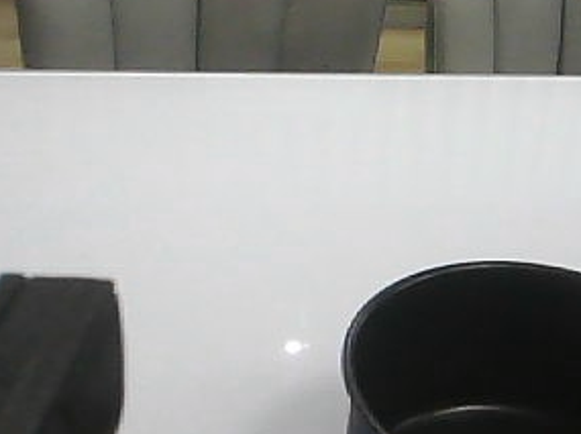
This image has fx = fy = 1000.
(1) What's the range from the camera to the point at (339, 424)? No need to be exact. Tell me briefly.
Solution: Maybe 519 mm.
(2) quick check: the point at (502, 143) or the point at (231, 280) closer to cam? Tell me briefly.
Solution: Should be the point at (231, 280).
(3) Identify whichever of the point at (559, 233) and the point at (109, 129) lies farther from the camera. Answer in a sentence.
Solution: That's the point at (109, 129).
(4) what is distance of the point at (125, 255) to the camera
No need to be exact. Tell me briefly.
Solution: Maybe 658 mm.
